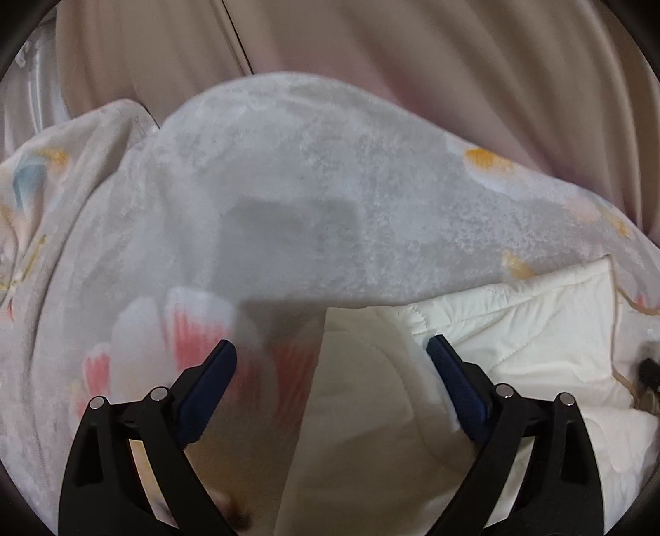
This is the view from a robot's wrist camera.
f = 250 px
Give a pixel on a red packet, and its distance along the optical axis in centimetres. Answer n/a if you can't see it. n/a
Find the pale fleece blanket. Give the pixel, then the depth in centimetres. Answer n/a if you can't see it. <310, 186>, 17cm
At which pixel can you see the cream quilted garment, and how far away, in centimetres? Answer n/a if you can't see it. <536, 329>, 11cm
